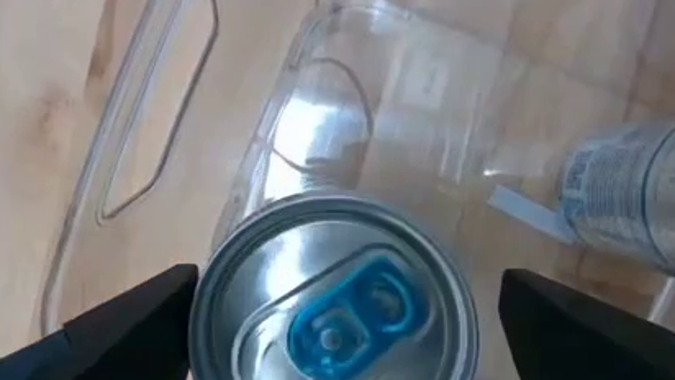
(1) Less than 2 inches between the lens and the upright silver-blue soda can located at (333, 336)?
Solution: No
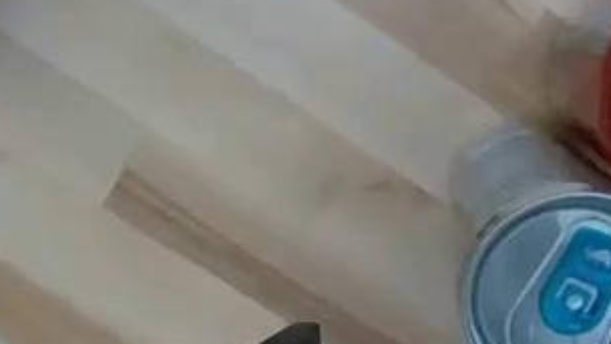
(2) Less than 20 inches between the lens and the surface at (441, 214)?
Solution: Yes
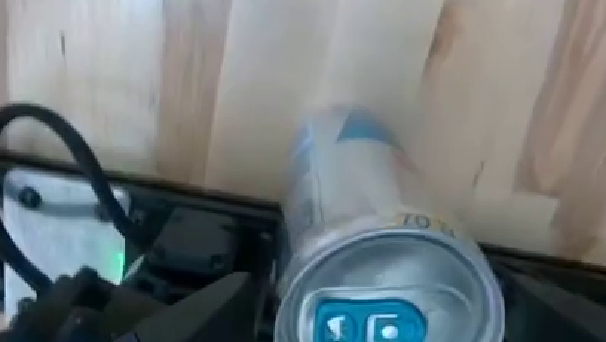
(3) Less than 6.6 inches between the lens and the silver-blue can located at (382, 290)?
Solution: Yes
